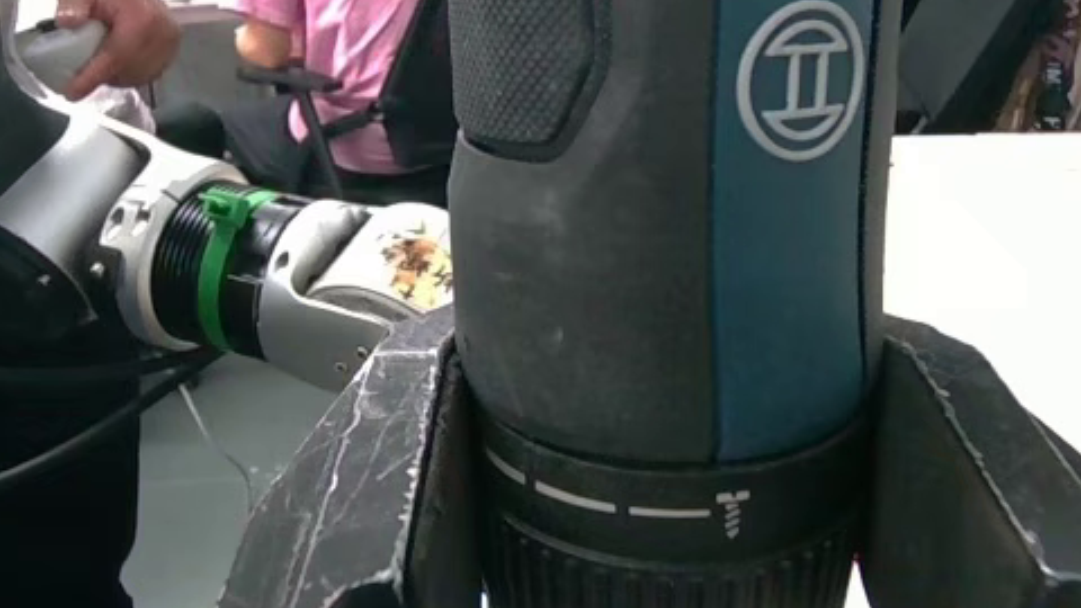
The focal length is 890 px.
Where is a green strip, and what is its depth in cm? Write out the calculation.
Pixel: (230, 208)
Edge pixels: (199, 321), (241, 190)
Size in pixels = √((241 - 199)² + (321 - 190)²) = 138 px
Physical size ≈ 4.1 cm
Depth = focal length × physical size / size in pixels = 890 × 4.1 / 138 = 26.4 cm
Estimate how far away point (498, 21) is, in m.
0.065
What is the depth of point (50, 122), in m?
0.268
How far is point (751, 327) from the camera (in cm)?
6.7
